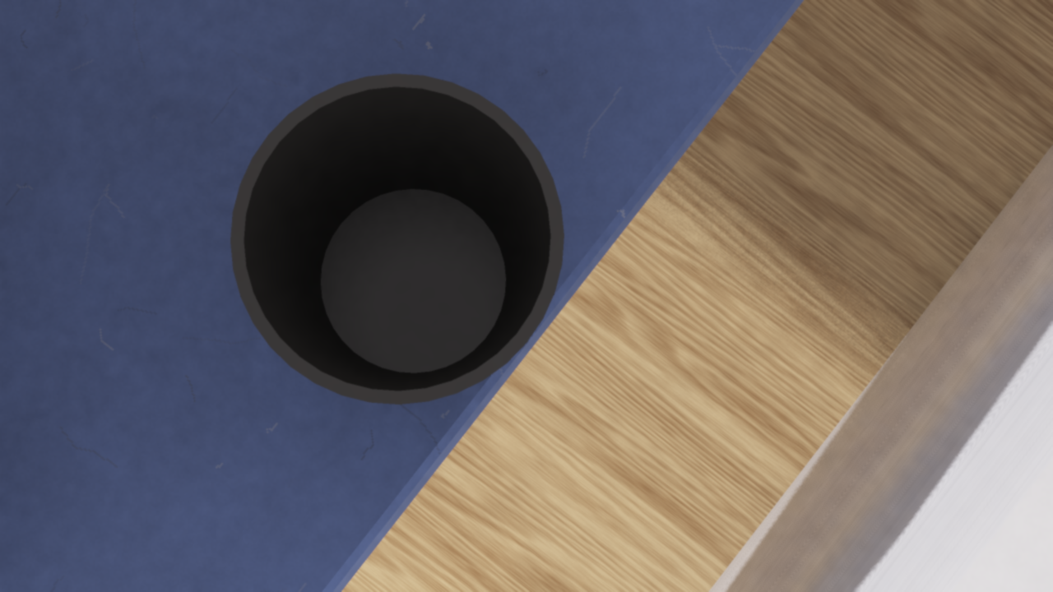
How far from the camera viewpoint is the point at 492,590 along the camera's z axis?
1.365 meters

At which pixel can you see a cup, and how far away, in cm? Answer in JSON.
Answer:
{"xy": [396, 238], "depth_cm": 77.1}

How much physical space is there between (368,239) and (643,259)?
0.618 metres

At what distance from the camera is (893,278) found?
1.380 metres

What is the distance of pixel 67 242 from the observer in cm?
77.5

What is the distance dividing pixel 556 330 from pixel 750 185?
0.356ft

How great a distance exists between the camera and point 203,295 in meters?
0.773

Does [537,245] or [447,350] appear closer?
[537,245]

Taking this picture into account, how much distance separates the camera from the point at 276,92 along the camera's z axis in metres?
0.779

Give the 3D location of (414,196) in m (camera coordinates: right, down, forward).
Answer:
(-0.028, -0.025, 0.772)

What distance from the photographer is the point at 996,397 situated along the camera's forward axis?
626 mm

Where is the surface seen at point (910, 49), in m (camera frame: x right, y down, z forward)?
(0.172, -0.110, 1.391)

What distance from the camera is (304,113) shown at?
692 mm

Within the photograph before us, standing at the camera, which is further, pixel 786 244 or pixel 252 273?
pixel 786 244

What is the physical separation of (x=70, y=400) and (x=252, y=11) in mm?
107

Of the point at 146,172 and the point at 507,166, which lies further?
the point at 146,172

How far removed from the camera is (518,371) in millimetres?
1376

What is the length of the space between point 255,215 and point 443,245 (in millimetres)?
83
